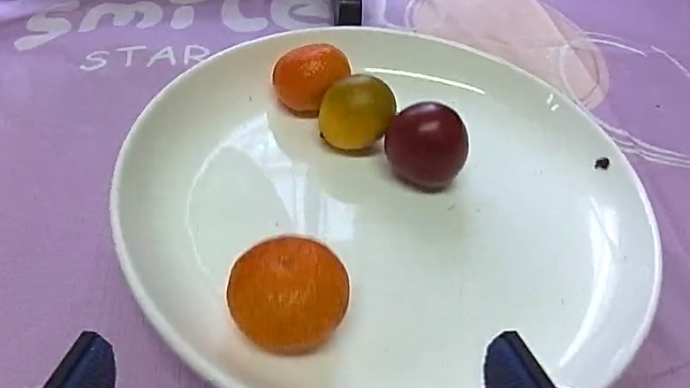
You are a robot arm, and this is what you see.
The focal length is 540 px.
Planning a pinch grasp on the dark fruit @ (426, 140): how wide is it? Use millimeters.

40 millimeters

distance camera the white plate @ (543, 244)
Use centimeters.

24.7 centimeters

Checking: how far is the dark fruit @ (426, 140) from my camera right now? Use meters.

0.249 meters

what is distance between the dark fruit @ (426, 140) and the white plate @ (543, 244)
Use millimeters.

78 millimeters

